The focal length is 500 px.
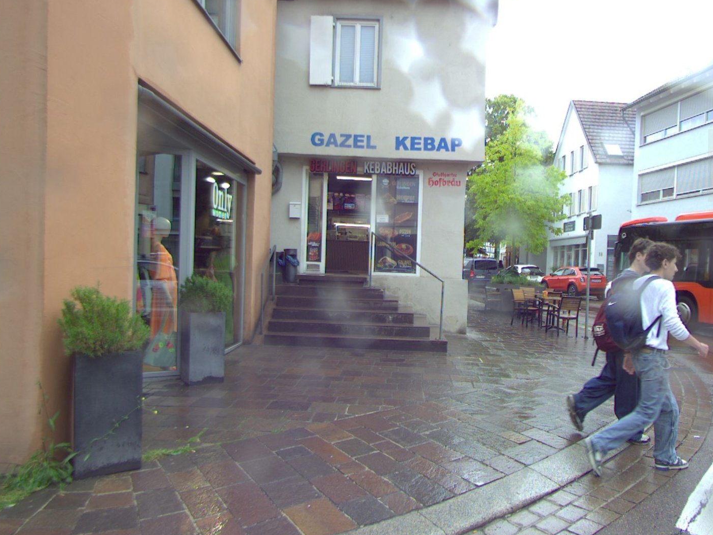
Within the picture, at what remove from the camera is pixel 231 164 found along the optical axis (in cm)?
766

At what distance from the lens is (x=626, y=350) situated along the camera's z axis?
3.71 metres

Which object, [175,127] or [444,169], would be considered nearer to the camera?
[175,127]

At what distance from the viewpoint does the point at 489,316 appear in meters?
13.2

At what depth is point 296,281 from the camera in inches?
367

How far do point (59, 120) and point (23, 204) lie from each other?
610mm

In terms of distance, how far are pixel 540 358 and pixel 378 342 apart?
2584 mm

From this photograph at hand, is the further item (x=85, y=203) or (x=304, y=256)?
(x=304, y=256)

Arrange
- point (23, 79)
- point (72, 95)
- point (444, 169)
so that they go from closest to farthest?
1. point (23, 79)
2. point (72, 95)
3. point (444, 169)

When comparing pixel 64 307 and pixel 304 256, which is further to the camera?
pixel 304 256

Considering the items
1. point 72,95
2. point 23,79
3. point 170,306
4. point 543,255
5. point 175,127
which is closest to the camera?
point 23,79

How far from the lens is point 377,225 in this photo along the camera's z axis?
10.5 m

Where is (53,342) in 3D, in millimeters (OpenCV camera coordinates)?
(-2039, 487, 3532)

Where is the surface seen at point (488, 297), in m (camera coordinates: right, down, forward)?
(4.05, 0.88, 14.94)

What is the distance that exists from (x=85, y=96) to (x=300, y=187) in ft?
22.2

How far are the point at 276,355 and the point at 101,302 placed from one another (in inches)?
199

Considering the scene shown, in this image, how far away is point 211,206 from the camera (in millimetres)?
6916

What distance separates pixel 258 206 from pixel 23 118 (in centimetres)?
525

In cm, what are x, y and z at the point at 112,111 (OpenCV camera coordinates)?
(-198, -121, 424)

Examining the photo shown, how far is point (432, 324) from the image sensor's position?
33.7 ft

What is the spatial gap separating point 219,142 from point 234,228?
73.4 inches

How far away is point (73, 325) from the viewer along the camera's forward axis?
3.44 metres

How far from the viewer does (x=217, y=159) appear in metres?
6.95
